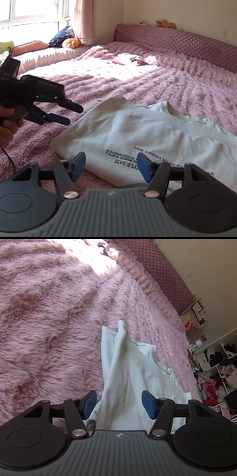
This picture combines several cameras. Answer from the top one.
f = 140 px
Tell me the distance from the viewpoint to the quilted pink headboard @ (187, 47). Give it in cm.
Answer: 148.9 cm.
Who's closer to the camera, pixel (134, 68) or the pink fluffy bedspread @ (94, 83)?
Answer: The pink fluffy bedspread @ (94, 83).
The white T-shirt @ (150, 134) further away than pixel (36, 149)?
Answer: Yes.
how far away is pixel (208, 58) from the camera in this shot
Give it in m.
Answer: 1.376 m.
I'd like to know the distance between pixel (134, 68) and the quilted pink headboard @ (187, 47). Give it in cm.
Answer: 104.0 cm.
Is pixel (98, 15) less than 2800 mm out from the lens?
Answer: Yes.
